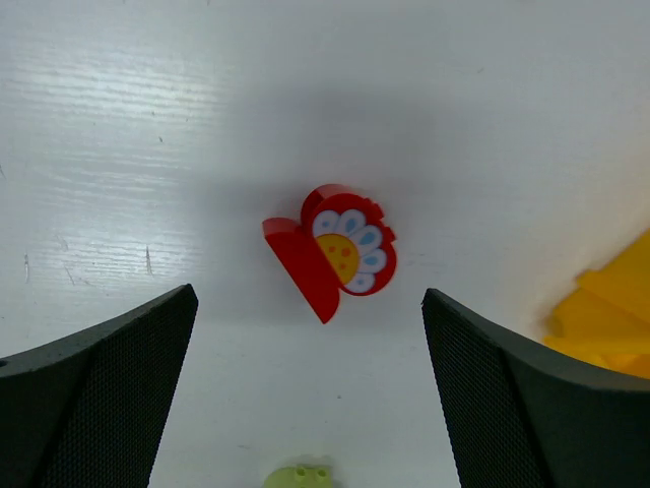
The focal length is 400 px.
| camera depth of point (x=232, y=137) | 8.7 inches |
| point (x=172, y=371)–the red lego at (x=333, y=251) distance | 4.4 inches |
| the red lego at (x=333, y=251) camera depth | 8.6 inches |
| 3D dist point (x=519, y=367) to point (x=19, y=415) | 3.6 inches |
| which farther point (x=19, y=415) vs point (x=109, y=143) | point (x=109, y=143) |
